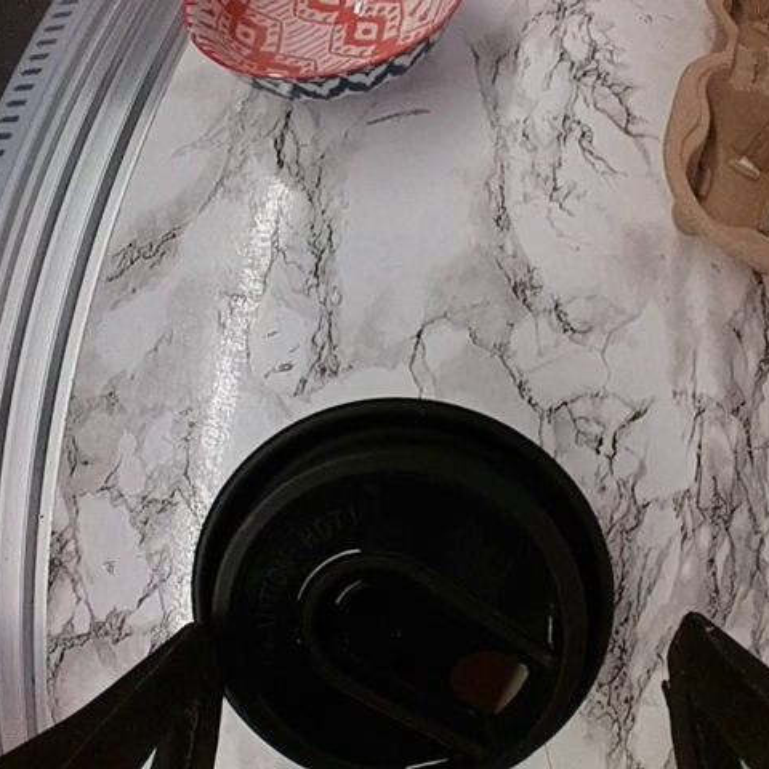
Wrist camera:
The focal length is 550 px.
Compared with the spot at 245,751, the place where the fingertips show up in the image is higher.
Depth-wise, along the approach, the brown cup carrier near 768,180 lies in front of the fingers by 19.0cm.
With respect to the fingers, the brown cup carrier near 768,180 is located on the right.
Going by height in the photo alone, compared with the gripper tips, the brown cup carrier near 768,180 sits higher.
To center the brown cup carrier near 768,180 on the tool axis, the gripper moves 16.4cm right and 7.7cm up.
